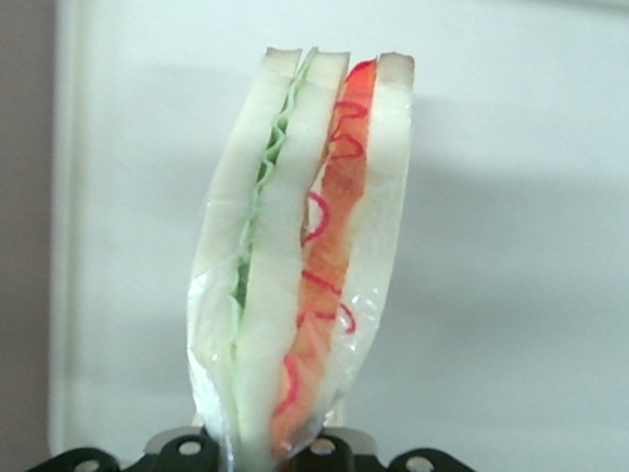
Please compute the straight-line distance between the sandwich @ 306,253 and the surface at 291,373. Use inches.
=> Approx. 1.1 in.
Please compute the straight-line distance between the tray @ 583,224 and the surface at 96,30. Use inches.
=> Approx. 8.9 in.
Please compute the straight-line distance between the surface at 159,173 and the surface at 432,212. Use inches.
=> Approx. 4.8 in.
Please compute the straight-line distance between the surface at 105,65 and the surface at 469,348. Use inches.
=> Approx. 8.2 in.
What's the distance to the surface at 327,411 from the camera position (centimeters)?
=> Approx. 12.4 cm.
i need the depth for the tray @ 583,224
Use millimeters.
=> Approx. 259 mm.
